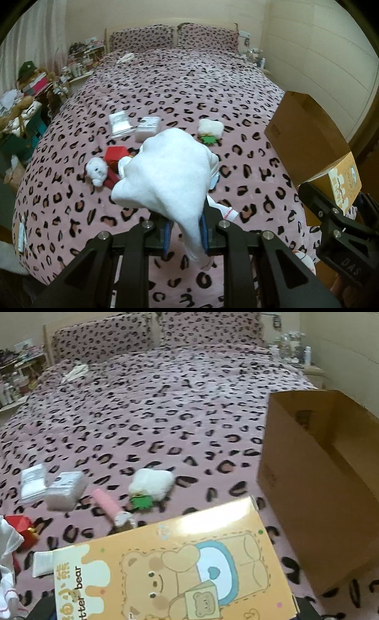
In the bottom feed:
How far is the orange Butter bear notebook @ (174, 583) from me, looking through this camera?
about 6.9 centimetres
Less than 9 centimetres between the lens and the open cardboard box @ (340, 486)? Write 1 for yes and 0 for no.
0
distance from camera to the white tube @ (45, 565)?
about 31.1 centimetres
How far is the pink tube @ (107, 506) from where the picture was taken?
about 37.7 centimetres
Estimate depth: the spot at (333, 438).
about 37.7 centimetres
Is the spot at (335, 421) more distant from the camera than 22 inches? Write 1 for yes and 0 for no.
0
